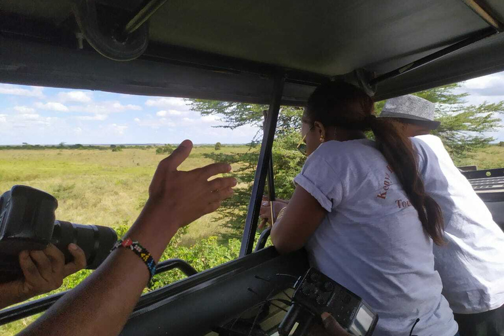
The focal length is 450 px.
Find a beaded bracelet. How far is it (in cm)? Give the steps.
Position in the image: (138, 252)
Endpoints: (119, 239), (155, 268)
Size in the image = sqrt((155 - 119)^2 + (268 - 239)^2) = 46 px
Physical size: about 6.8 cm
Distance from the camera = focal length * physical size / size in the image = 450 * 6.8 / 46 = 66.5 cm
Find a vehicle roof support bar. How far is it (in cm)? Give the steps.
Position in the image: (262, 167)
Endpoints: (243, 255), (280, 73)
Size in the image = sqrt((280 - 243)^2 + (255 - 73)^2) = 186 px
Physical size: about 63.8 cm
Distance from the camera = focal length * physical size / size in the image = 450 * 63.8 / 186 = 154.4 cm
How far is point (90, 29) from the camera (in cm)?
88.7
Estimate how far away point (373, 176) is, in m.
1.196
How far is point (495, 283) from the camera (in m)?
1.387
